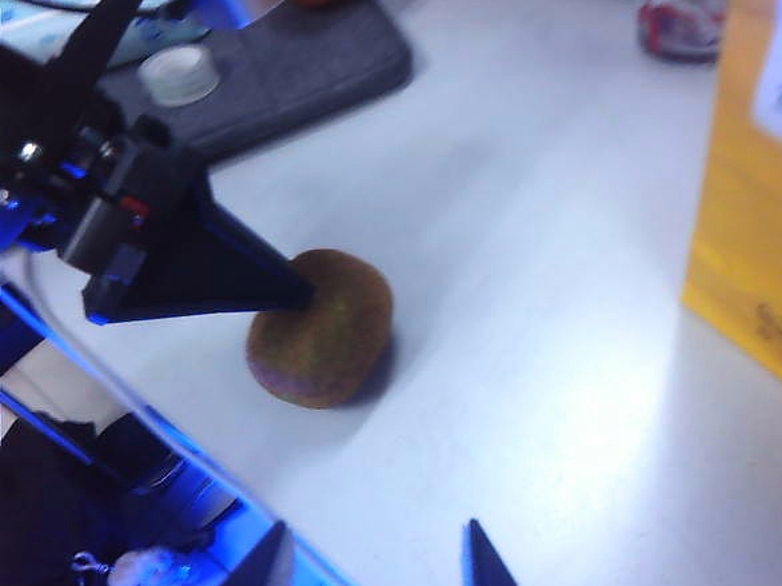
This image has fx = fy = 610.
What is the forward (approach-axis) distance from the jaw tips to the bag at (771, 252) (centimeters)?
12.4 cm

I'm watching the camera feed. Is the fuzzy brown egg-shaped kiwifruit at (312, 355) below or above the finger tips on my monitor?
Above

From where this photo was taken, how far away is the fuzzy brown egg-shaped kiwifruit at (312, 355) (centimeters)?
25.0 cm

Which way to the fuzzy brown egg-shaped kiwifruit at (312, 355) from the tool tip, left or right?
Left

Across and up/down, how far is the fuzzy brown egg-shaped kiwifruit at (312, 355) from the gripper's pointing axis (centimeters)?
4.4 cm to the left, 7.0 cm down

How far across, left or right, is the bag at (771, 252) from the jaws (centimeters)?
12.1 cm to the right

